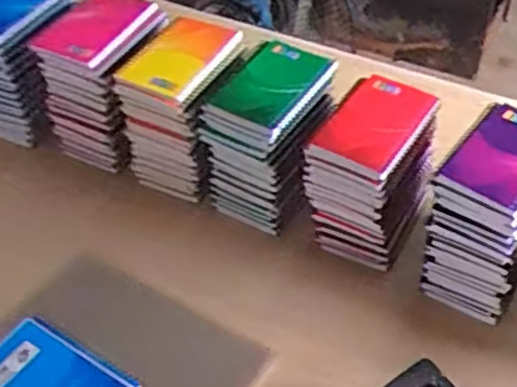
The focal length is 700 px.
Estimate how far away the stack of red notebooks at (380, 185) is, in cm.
76.5
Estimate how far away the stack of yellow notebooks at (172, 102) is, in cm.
82.2
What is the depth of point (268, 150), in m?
0.741
